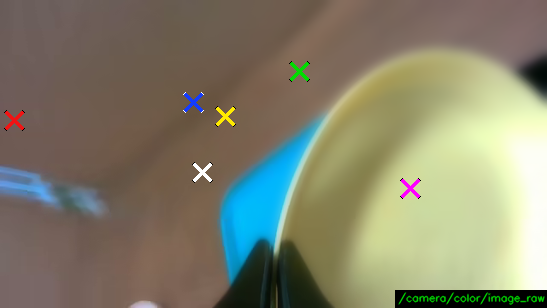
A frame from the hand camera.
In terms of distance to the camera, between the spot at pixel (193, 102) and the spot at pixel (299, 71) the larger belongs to the spot at pixel (193, 102).
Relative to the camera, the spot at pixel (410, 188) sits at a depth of 4.9 in.
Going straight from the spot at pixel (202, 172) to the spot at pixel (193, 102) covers 7.4 in.
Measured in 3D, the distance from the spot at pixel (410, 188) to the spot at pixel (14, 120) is 30.5 in.
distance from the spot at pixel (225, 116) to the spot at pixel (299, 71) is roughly 7.3 in
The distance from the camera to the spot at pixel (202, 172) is 21.6 in.
